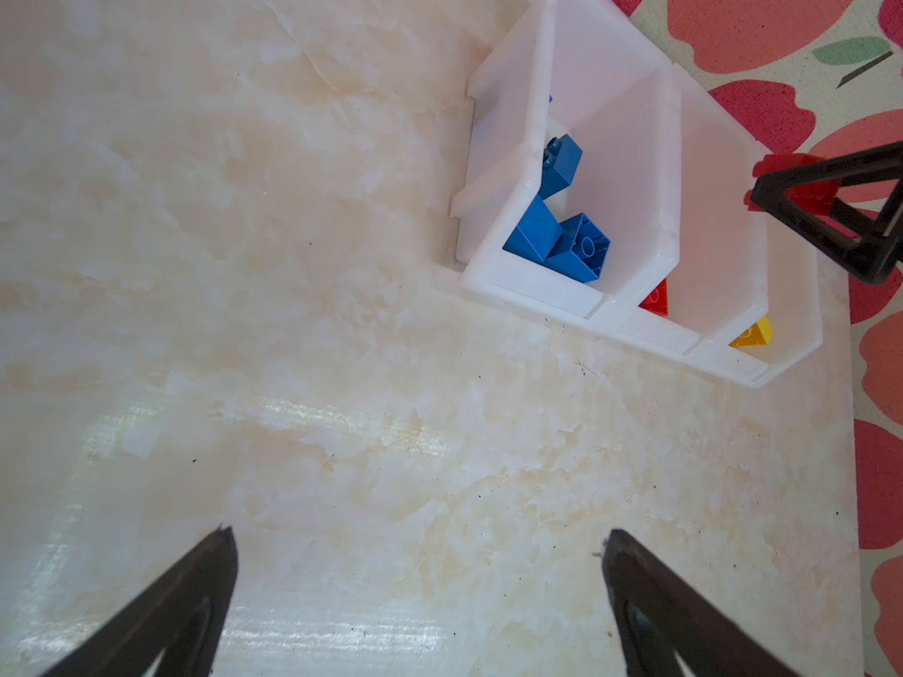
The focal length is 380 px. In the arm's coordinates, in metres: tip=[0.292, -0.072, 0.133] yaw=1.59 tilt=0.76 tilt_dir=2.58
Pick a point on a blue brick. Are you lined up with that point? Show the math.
Blue brick: at (537, 231)
Where the gripper would land if lowered vertically: (309, 465)
Error right in the picture ~ 0.138 m
Error up in the picture ~ 0.134 m
Picture right, in the arm's axes = (cos(yaw), sin(yaw)) = (cos(1.59), sin(1.59)) = (-0.019, 1.000)
Picture up, in the arm's axes = (-sin(yaw), cos(yaw)) = (-1.000, -0.019)
Move = error right * picture right + error up * picture up = 0.138 * (-0.019, 1.000) + 0.134 * (-1.000, -0.019) = (-0.137, 0.135) m
Target = tip + move = (0.292, -0.072) + (-0.137, 0.135) = (0.155, 0.063) m
Distance to move = sqrt((-0.137)**2 + 0.135**2) = 0.192 m
Lined up (within 0.02 m)? 0.192 >= 0.02, so no
